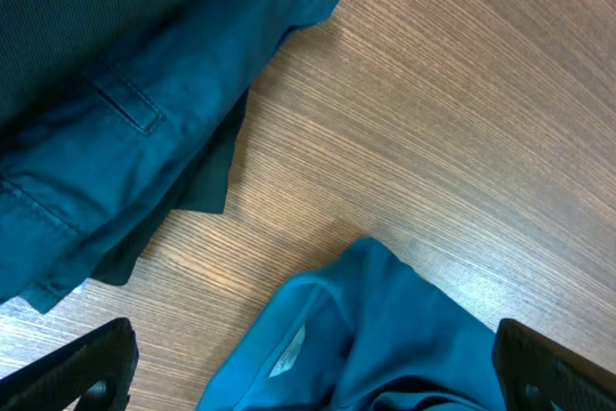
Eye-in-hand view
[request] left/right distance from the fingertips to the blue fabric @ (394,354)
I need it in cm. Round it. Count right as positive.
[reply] 5
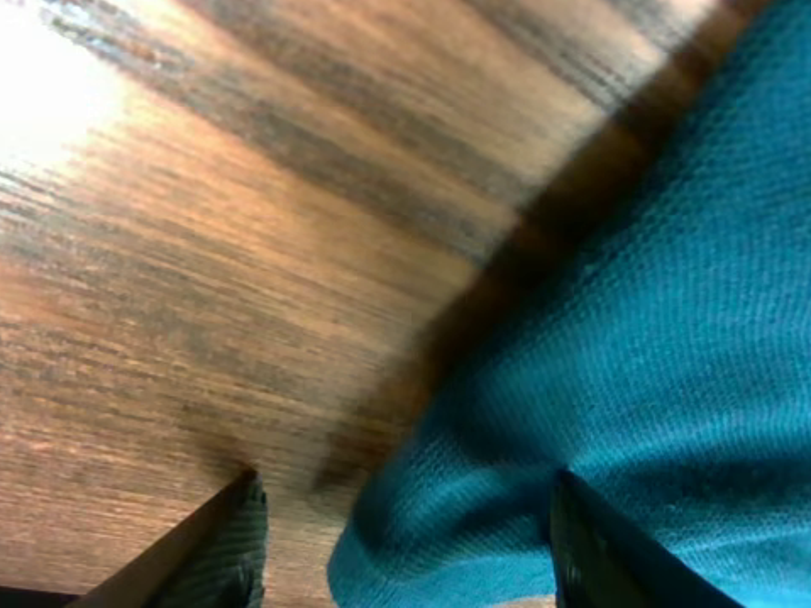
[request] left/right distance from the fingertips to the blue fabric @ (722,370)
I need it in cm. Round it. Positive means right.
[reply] 5
